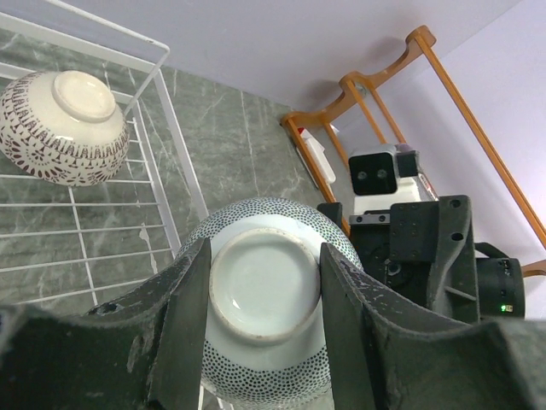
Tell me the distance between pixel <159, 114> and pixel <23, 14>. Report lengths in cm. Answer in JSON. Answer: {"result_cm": 18.5}
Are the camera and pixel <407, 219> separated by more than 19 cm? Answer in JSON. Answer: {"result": true}
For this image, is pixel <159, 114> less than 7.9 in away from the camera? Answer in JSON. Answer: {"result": false}
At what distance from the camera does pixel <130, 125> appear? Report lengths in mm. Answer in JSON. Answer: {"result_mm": 429}
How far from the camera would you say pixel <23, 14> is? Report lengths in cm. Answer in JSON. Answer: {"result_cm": 39.5}
